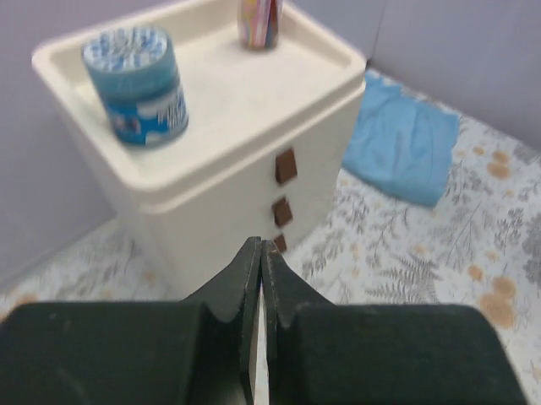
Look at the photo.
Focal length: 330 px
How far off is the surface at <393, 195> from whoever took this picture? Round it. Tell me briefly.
55 centimeters, roughly.
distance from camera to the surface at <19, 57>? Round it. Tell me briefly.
34 centimeters.
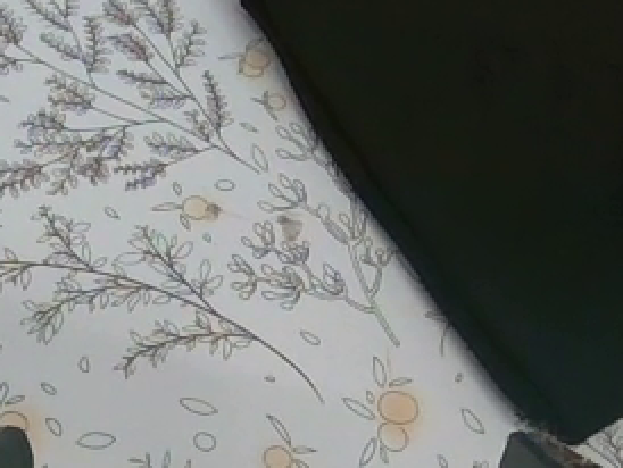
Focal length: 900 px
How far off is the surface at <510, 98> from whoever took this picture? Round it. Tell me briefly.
33 centimeters, roughly.
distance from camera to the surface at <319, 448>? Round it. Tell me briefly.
27 centimeters.
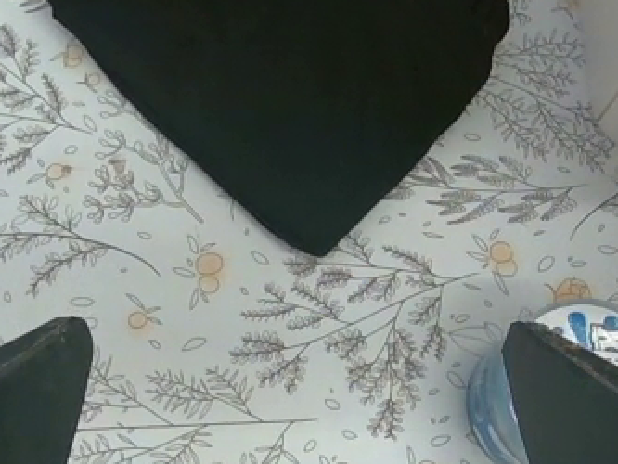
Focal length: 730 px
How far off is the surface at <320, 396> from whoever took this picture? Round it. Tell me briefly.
33 centimeters, roughly.
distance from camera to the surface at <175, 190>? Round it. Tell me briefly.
36 centimeters.
